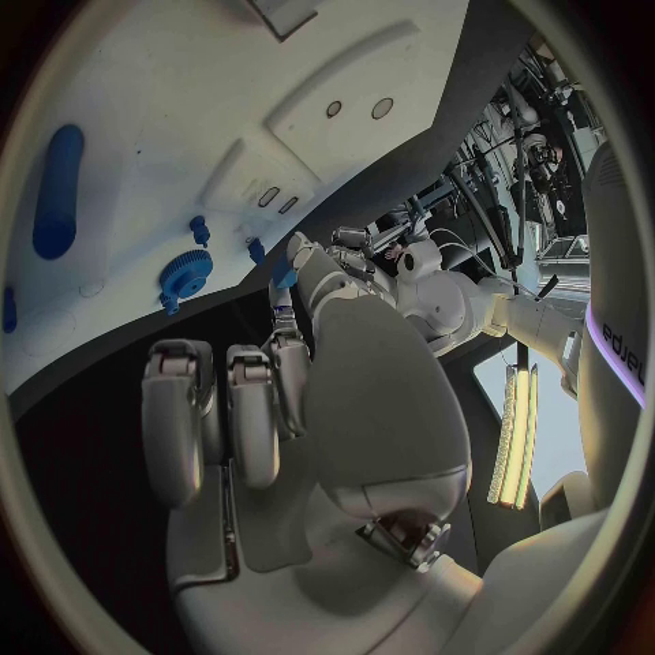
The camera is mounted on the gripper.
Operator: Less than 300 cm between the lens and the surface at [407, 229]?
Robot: yes
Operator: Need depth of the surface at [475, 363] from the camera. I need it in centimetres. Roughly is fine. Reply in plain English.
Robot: The z-distance from the camera to the surface at [475, 363] is 196 cm.
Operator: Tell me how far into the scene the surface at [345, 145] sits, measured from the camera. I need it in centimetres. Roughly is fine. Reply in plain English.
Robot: Measured from the camera, the surface at [345, 145] is 14 cm away.
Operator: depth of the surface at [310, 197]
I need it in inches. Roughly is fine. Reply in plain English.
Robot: Measured from the camera, the surface at [310, 197] is 8 in away.
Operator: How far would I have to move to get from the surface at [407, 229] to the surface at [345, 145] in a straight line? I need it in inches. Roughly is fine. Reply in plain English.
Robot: The distance from the surface at [407, 229] to the surface at [345, 145] is 61 in.
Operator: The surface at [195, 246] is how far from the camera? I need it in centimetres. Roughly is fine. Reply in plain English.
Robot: The surface at [195, 246] sits 15 cm from the camera.
